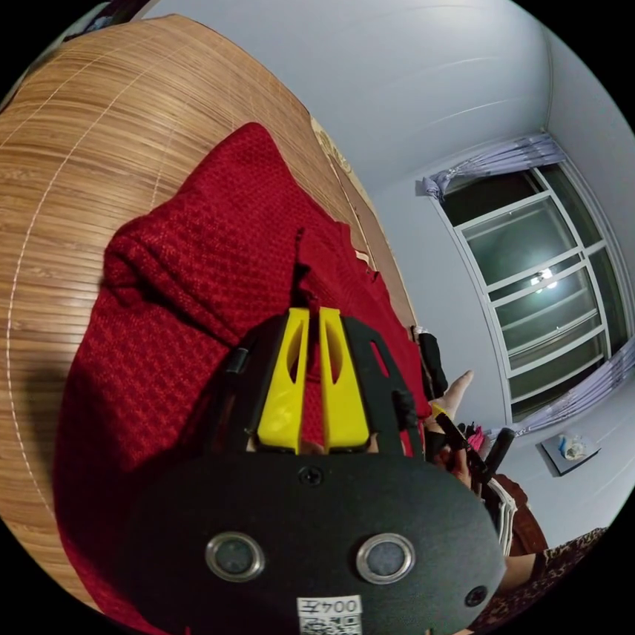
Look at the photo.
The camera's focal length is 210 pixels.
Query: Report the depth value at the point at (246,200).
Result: 5.7 inches
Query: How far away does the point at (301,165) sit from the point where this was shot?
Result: 14.5 inches
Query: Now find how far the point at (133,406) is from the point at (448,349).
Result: 91.0 inches
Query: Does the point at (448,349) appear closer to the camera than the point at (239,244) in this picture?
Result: No
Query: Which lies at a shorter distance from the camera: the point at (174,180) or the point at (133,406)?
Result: The point at (133,406)
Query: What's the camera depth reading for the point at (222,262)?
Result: 4.1 inches
